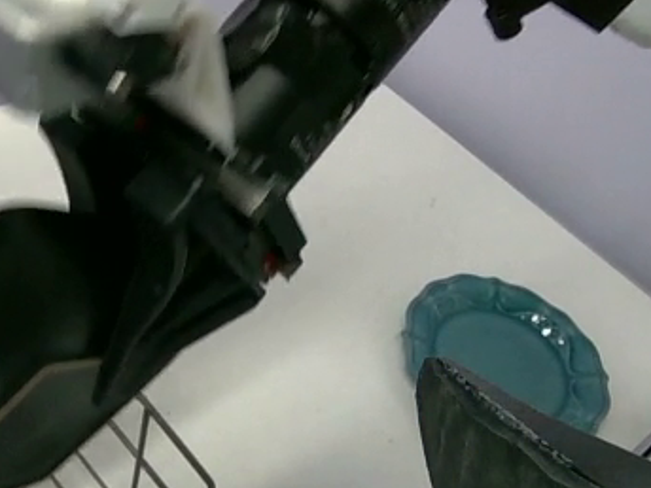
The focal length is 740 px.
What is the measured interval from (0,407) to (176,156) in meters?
0.106

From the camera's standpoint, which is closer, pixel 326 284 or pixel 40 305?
pixel 40 305

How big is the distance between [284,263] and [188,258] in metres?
0.043

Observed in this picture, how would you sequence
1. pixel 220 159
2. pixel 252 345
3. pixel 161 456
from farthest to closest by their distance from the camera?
pixel 252 345
pixel 161 456
pixel 220 159

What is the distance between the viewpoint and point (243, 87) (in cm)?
23.6

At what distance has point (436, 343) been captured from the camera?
0.733 metres

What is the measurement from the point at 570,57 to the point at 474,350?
0.384 m

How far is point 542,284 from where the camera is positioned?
0.848 metres

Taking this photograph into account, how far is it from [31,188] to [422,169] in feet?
1.531

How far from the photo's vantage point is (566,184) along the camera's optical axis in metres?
0.964

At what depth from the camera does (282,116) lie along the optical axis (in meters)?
0.239

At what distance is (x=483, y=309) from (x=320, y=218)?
197mm

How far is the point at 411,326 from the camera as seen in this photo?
726 mm

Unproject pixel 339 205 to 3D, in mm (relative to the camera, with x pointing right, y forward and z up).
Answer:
(14, 851, 43)

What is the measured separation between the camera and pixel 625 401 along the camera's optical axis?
2.498 feet

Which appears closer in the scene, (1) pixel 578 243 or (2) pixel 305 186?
(2) pixel 305 186

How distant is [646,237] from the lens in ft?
3.005

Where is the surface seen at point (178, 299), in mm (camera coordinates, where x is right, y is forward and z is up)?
(-54, 266, -20)

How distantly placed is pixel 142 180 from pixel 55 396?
0.319 feet

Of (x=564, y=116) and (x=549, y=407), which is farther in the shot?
(x=564, y=116)

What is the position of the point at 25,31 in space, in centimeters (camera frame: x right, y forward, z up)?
(-6.4, 15.4, 4.6)

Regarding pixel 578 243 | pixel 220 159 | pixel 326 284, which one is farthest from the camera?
pixel 578 243

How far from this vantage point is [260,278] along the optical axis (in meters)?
0.274
